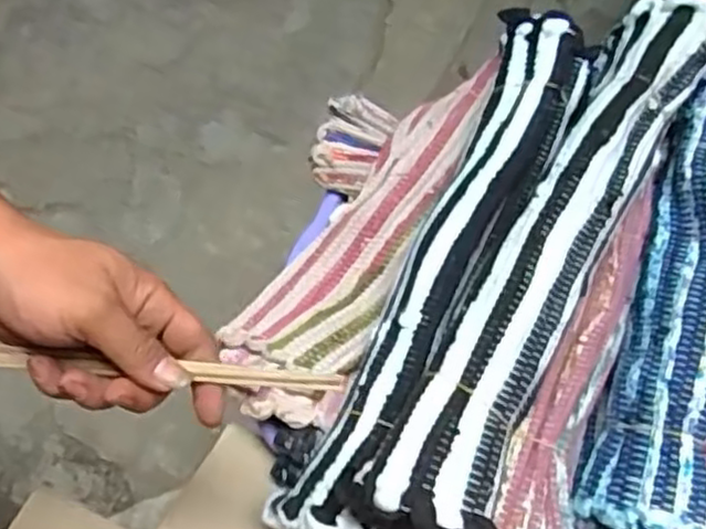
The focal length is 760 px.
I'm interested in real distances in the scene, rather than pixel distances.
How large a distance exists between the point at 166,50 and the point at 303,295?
1.078 meters

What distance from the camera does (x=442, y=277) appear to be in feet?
1.671

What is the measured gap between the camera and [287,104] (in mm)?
1467

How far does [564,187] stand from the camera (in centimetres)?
47.6

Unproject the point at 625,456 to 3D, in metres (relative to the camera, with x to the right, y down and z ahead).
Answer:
(0.170, 0.120, 0.467)

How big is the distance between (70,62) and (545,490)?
137.2 cm

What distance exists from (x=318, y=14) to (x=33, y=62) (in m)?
0.575

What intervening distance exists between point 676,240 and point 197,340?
0.351 meters

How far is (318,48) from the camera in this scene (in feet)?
5.054

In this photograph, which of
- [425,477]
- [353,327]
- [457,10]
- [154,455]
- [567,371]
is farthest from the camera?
[457,10]

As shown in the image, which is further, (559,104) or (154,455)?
(154,455)

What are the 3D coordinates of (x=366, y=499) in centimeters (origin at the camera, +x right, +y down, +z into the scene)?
(0.7, 12.7, 40.5)

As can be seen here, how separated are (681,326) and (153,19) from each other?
4.413 feet

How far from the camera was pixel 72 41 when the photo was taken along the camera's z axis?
154.9cm

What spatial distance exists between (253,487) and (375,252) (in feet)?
0.666

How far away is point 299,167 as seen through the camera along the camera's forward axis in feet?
4.489

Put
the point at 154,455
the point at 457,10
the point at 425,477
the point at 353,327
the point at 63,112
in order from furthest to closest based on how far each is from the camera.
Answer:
1. the point at 457,10
2. the point at 63,112
3. the point at 154,455
4. the point at 353,327
5. the point at 425,477

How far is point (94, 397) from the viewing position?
365 mm

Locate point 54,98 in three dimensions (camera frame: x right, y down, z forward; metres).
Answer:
(-0.576, -0.320, 1.483)

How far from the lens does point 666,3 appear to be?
544 millimetres

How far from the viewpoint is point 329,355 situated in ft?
1.810

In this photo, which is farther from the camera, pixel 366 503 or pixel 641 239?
pixel 641 239

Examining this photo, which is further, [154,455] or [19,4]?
[19,4]
